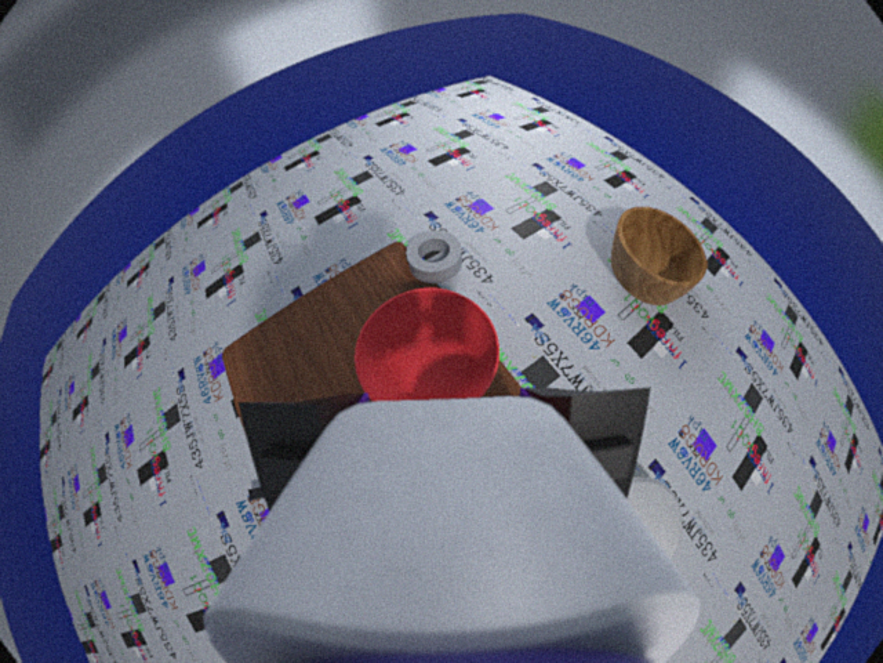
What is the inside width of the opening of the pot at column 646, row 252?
9.7cm
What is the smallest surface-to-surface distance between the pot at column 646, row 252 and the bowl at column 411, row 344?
15.0cm
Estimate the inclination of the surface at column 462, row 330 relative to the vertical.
35°
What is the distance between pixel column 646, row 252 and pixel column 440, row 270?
23.6cm
